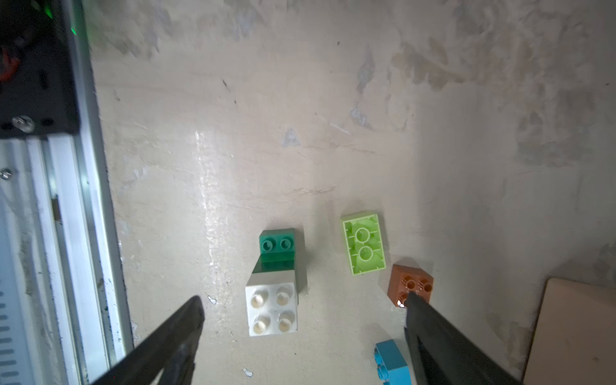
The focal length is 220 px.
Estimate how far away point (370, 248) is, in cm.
19.7
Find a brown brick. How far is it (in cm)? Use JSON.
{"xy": [409, 283], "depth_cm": 20.3}
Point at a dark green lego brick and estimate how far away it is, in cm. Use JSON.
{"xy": [278, 246], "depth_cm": 19.5}
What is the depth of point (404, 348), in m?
0.226
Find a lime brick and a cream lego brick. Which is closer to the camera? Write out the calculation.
Lime brick: at (364, 244), depth ~ 19.9 cm
Cream lego brick: at (271, 308), depth ~ 13.9 cm
Compare the depths: 13.9 < 19.9
Answer: cream lego brick
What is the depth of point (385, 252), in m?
0.220
